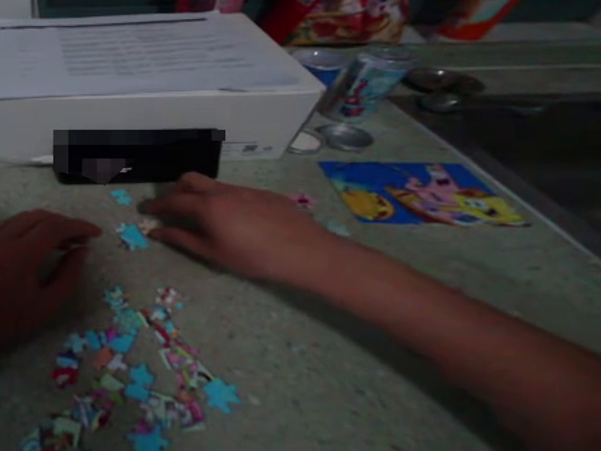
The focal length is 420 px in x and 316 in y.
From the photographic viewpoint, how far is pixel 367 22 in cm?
61.1

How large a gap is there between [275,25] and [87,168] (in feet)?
1.487

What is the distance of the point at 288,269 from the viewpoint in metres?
0.343

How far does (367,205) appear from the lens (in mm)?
515

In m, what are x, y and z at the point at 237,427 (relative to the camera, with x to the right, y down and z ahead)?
(-0.043, 0.163, 0.333)

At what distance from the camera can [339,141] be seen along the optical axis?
0.577 m

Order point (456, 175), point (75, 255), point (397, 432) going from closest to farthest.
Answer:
point (75, 255), point (397, 432), point (456, 175)

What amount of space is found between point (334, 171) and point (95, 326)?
332 mm

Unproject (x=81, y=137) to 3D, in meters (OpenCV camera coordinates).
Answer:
(-0.189, -0.101, 0.383)

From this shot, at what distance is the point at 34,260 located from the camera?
10.65 inches

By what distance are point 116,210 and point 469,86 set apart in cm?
52.9

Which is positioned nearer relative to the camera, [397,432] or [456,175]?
[397,432]

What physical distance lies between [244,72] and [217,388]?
0.334 metres

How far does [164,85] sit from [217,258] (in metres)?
0.202

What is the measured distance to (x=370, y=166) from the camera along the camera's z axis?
56.3 centimetres

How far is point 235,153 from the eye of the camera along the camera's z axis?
488 mm

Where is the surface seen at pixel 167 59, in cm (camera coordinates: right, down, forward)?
(-10.5, -21.1, 40.4)

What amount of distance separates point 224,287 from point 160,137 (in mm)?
183

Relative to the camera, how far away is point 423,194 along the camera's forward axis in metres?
0.555

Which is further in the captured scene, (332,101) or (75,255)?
(332,101)

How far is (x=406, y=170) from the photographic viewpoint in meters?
0.575

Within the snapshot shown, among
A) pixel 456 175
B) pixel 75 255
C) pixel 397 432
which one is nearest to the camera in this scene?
pixel 75 255
